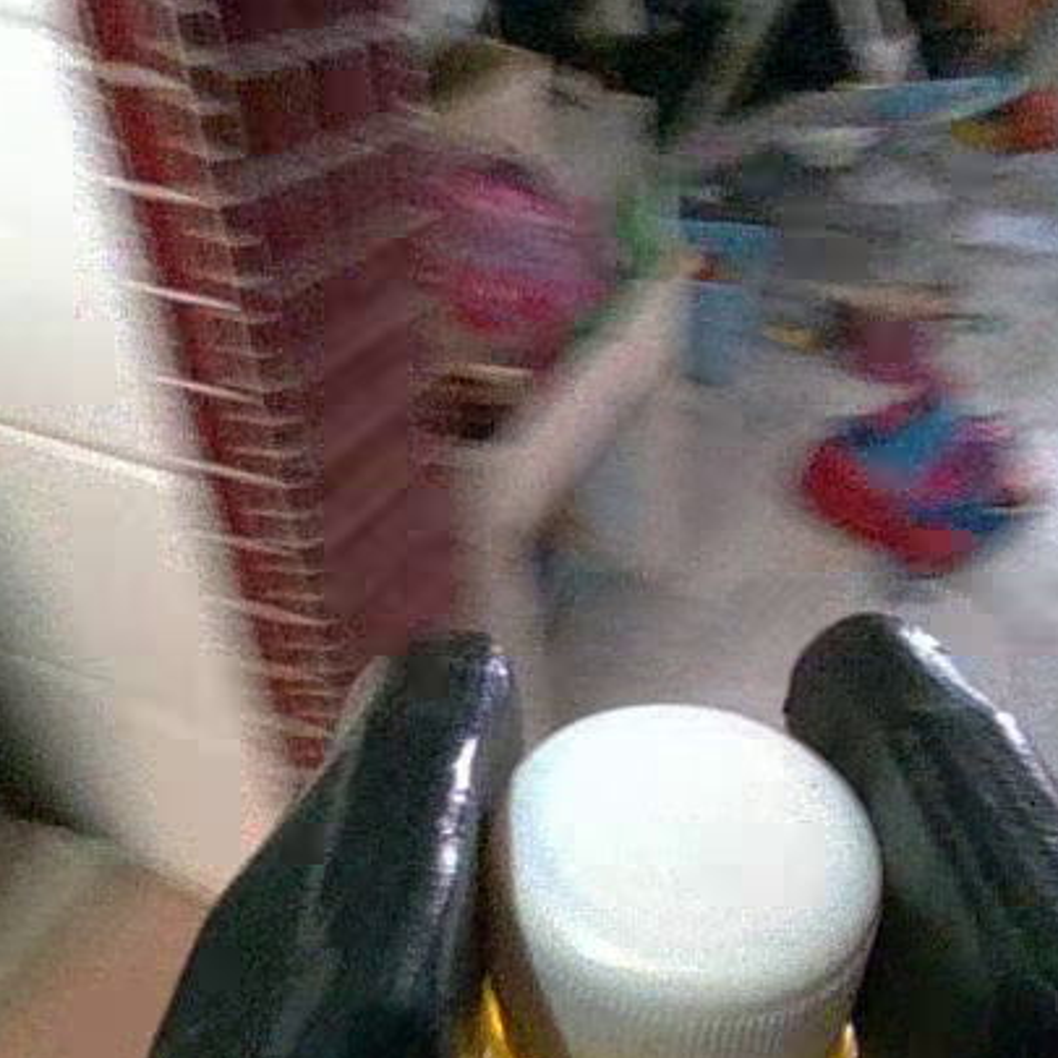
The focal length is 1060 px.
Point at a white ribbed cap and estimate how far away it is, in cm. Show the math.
Pixel: (688, 873)
Opposite edges: (495, 918), (874, 929)
Apparent size = sqrt((874 - 495)^2 + (929 - 918)^2) = 379 px
Real size ≈ 2.4 cm
Depth = focal length * real size / apparent size = 1060 * 2.4 / 379 = 6.7 cm
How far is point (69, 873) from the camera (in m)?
0.934
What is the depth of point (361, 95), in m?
0.550
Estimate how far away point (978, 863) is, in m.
0.062
